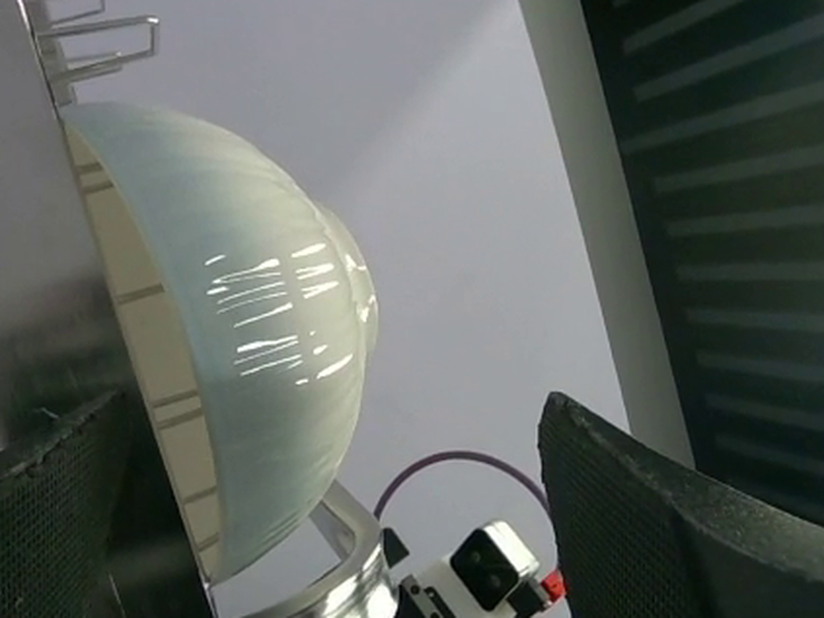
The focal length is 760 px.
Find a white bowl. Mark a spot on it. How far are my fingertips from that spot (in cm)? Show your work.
Where the fingertips would meet: at (324, 445), depth ≈ 14.8 cm
White bowl: at (240, 283), depth ≈ 14.7 cm
Ahead = object depth − fingertip depth = 14.7 − 14.8 = -0.1 cm
Right of the fingertips ≈ -1.6 cm
Down from the fingertips ≈ -3.1 cm
Total distance = √(ahead² + right² + down²) = √((-0.1)² + (-1.6)² + (-3.1)²) = 3.5 cm
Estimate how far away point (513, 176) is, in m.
0.988
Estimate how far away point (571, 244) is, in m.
1.013
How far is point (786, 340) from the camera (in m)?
2.446
